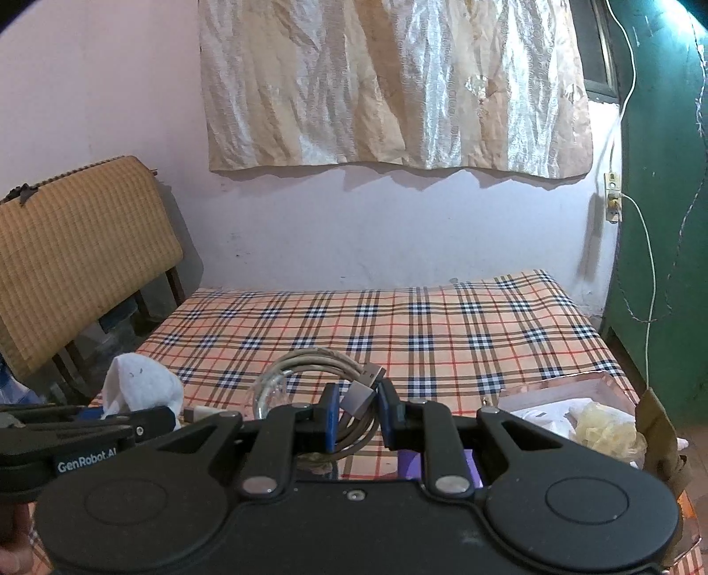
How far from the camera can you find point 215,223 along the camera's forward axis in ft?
3.822

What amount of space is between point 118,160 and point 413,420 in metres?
1.275

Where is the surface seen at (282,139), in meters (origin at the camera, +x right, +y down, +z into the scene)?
(-0.235, -0.540, 0.922)

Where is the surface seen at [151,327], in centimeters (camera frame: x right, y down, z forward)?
(-101.2, 8.6, 139.6)

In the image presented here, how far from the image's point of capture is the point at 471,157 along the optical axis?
0.895 metres

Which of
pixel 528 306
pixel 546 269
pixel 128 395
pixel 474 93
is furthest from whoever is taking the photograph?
pixel 546 269

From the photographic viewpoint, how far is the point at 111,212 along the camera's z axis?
78.5 centimetres

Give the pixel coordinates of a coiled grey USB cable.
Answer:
[309,367]

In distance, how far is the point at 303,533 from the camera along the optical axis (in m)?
0.044

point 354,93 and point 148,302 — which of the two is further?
point 148,302

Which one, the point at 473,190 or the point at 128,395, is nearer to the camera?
the point at 128,395

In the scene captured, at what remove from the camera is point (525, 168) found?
2.839ft

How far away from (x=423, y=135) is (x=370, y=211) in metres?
0.309

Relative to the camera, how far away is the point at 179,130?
978 mm

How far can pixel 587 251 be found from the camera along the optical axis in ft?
3.153

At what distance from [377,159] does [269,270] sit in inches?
23.00

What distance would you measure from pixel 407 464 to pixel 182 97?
1324 mm

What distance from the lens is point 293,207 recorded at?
42.87 inches
